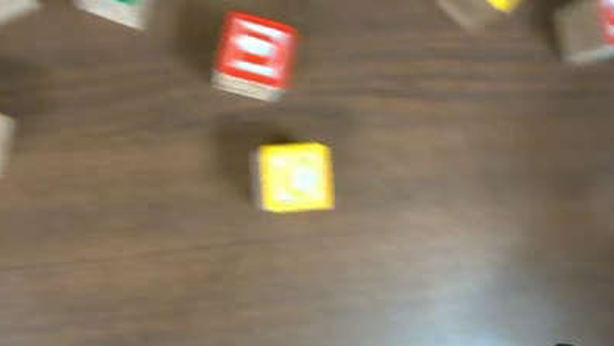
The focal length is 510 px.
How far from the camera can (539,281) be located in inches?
11.83

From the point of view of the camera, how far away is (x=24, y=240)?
0.234 m

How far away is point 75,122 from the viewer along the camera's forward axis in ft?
0.798

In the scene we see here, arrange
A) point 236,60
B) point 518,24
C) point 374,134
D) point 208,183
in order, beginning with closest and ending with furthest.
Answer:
point 236,60 < point 208,183 < point 374,134 < point 518,24

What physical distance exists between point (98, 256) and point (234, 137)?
0.298 ft

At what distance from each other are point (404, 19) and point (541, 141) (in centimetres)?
10.6

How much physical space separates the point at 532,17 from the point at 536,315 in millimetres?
171

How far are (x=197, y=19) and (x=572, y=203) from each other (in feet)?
0.776

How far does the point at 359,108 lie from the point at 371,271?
0.291 ft

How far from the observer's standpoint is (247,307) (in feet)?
0.849

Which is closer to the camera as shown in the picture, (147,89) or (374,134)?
(147,89)

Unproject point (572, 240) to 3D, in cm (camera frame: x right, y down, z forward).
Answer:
(15.4, 4.0, 30.7)

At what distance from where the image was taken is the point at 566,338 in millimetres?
303

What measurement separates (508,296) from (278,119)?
166mm

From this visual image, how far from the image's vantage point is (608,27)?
0.282 m

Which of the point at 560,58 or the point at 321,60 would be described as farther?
the point at 560,58

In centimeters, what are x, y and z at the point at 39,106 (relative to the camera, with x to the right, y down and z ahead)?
(-13.1, -3.3, 24.0)

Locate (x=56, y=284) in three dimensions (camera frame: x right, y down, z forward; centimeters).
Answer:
(-12.4, 5.5, 23.6)

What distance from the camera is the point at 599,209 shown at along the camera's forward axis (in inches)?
12.28

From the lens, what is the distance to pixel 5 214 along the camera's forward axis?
0.233 m

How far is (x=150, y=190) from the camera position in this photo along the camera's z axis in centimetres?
25.0

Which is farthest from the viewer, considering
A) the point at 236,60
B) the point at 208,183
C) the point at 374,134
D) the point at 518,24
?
the point at 518,24

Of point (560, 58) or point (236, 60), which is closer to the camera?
point (236, 60)
